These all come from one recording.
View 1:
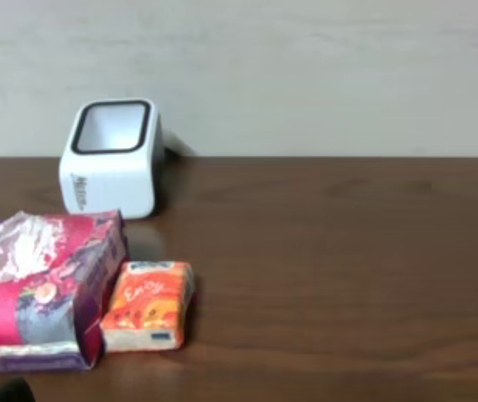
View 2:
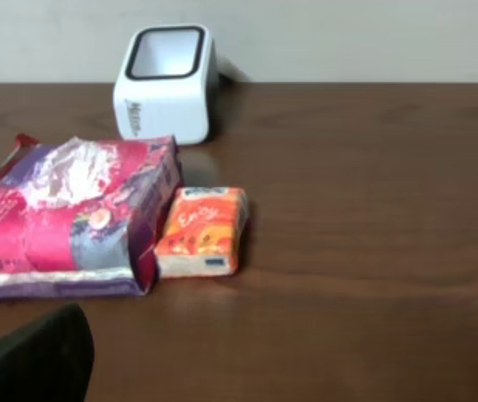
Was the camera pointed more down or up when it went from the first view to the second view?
down
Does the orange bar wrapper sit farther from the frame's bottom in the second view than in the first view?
yes
